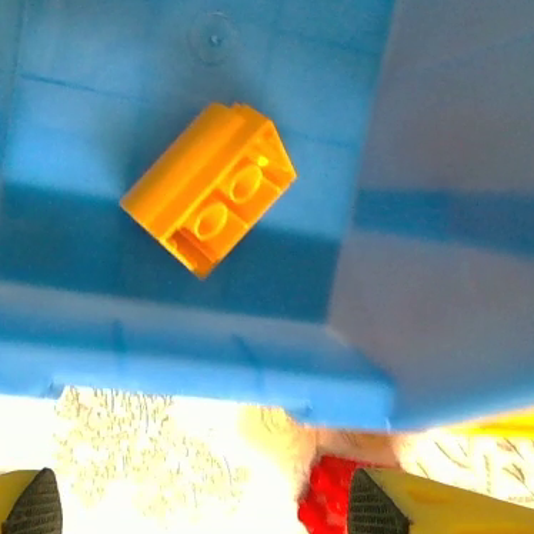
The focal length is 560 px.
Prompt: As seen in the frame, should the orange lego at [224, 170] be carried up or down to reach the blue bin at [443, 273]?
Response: down

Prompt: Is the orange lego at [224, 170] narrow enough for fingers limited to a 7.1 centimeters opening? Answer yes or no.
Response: yes

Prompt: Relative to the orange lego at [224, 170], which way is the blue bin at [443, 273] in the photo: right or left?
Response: right

